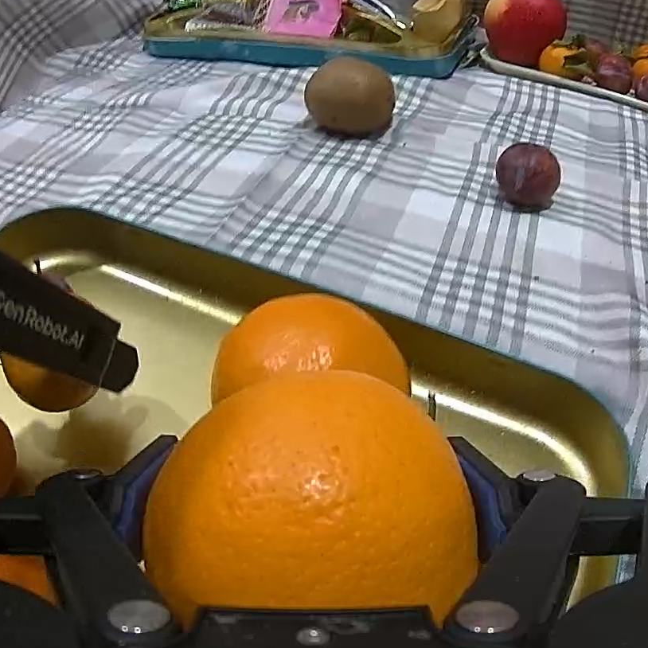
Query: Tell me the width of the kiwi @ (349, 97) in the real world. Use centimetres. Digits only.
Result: 6
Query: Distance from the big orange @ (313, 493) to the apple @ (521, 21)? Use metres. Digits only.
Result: 0.49
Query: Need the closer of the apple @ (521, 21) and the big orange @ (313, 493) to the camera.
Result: big orange
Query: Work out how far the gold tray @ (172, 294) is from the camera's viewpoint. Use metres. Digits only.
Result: 0.29
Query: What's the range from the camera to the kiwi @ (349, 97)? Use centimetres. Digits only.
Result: 36
